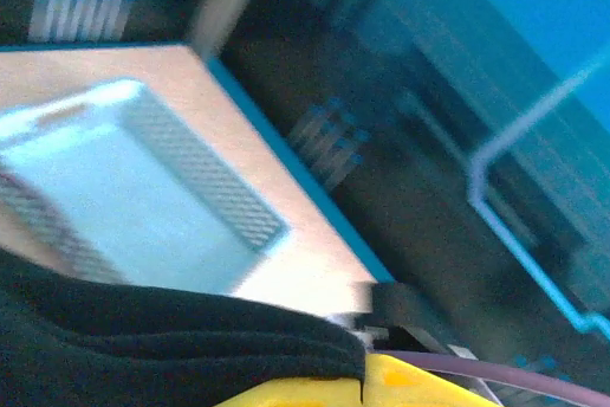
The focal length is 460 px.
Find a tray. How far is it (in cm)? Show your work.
Location: (99, 169)
Edge pixels: (60, 253), (185, 124)
Span in the image = √((185 − 60)² + (253 − 124)²) = 180 px
True span ≈ 21.8 cm
Depth = focal length × true span / span in the image = 460 × 21.8 / 180 = 55.7 cm
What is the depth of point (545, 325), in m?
0.699
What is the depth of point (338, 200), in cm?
83.1
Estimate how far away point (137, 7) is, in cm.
71.0
